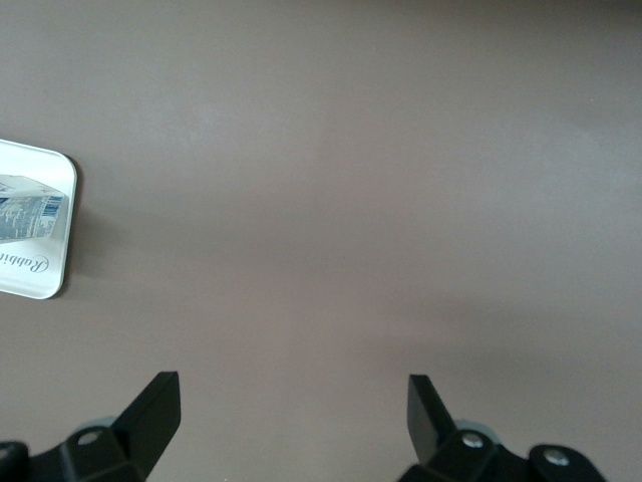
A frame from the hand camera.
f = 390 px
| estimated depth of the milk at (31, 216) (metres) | 0.519 |
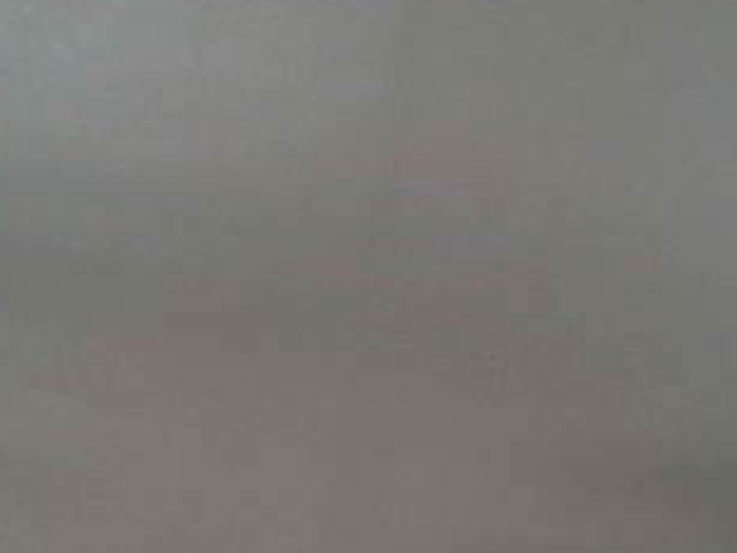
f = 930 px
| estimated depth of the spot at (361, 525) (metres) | 0.565 |
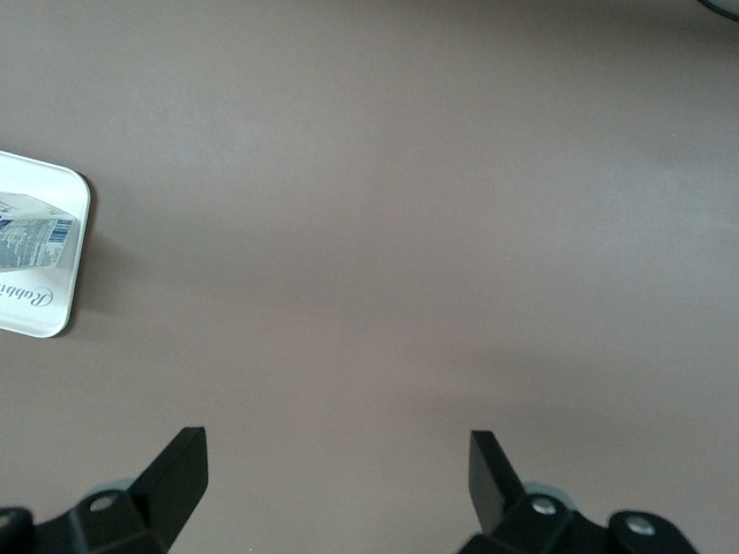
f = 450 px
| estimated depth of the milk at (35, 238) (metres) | 0.511 |
